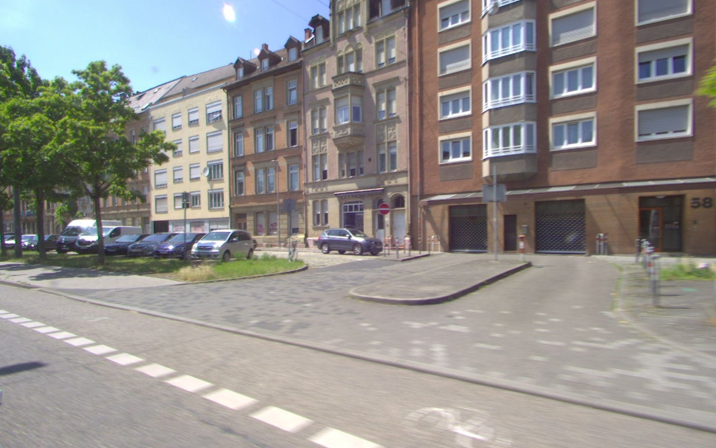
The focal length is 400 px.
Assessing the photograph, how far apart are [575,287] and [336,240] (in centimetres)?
1658

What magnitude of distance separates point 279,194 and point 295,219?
8.44 feet

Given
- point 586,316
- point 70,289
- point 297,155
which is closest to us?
point 586,316

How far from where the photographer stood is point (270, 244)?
1382 inches

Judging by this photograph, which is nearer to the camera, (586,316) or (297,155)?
(586,316)

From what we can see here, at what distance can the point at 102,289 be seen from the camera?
1134 cm

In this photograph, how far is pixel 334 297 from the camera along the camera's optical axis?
9321 mm

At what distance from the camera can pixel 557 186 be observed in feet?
70.9

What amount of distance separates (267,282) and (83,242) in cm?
2007

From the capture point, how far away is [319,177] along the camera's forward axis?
32.1 m

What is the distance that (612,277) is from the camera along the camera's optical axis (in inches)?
483

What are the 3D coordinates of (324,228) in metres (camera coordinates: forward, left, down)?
(31.64, 2.64, 0.33)

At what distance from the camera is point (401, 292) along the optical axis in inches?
360

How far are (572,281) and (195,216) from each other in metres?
37.7

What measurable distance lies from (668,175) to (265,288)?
19.4 metres

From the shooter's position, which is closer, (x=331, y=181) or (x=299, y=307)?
(x=299, y=307)

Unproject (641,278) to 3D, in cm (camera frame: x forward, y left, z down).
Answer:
(1123, -796, 148)

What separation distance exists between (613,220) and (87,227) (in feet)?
113

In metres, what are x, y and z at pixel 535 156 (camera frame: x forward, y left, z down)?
(22.14, -9.80, -3.59)

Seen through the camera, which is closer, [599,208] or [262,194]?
[599,208]

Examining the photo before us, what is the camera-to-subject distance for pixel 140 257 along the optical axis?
21.6 m

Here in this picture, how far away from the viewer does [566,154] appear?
839 inches

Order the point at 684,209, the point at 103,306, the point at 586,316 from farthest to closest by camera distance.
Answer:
1. the point at 684,209
2. the point at 103,306
3. the point at 586,316
